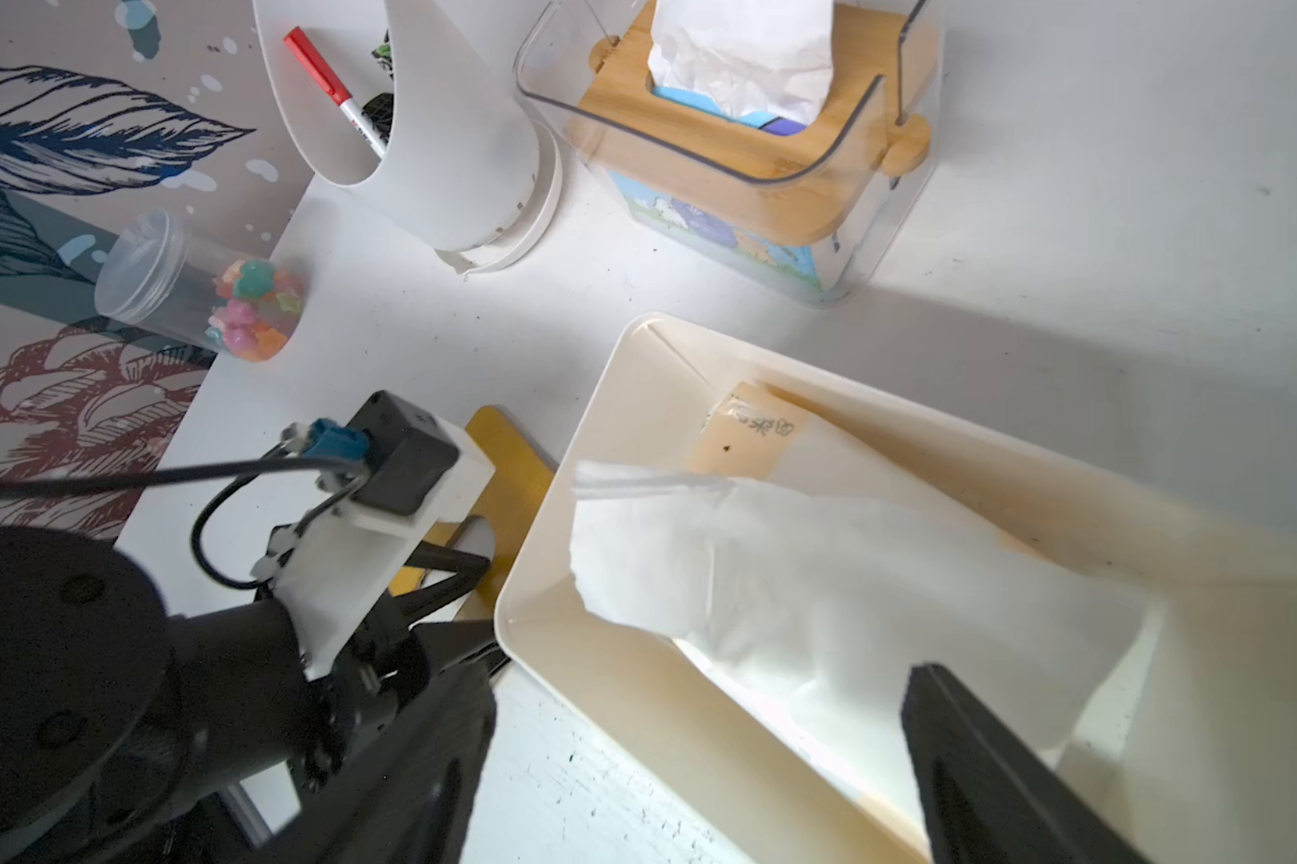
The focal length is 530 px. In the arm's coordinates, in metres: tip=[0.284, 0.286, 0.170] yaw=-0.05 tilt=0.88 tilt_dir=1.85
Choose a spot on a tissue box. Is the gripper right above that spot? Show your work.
Tissue box: pixel (791, 208)
Spot straight below the gripper: (775, 658)
Gap right in the picture ≈ 0.009 m
Gap up in the picture ≈ 0.162 m
Picture right, in the arm's axes = (cos(yaw), sin(yaw)) = (cos(-0.05), sin(-0.05)) = (0.999, -0.050)
Picture up, in the arm's axes = (-sin(yaw), cos(yaw)) = (0.050, 0.999)
Move = gap right * picture right + gap up * picture up = 0.009 * (0.999, -0.050) + 0.162 * (0.050, 0.999) = (0.017, 0.161) m
New position = tip + move = (0.284, 0.286) + (0.017, 0.161) = (0.301, 0.447) m
Distance to move = sqrt(0.017^2 + 0.161^2) = 0.162 m
Lined up (within 0.02 m)? 0.162 >= 0.02, so no
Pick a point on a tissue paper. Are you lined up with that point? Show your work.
Tissue paper: pixel (744, 12)
Spot straight below the gripper: (775, 658)
Gap right in the picture ≈ 0.002 m
Gap up in the picture ≈ 0.220 m
Picture right, in the arm's axes = (cos(yaw), sin(yaw)) = (cos(-0.05), sin(-0.05)) = (0.999, -0.050)
Picture up, in the arm's axes = (-sin(yaw), cos(yaw)) = (0.050, 0.999)
Move = gap right * picture right + gap up * picture up = 0.002 * (0.999, -0.050) + 0.220 * (0.050, 0.999) = (0.013, 0.220) m
New position = tip + move = (0.284, 0.286) + (0.013, 0.220) = (0.297, 0.506) m
Distance to move = sqrt(0.013^2 + 0.220^2) = 0.220 m
Lined up (within 0.02 m)? 0.220 >= 0.02, so no
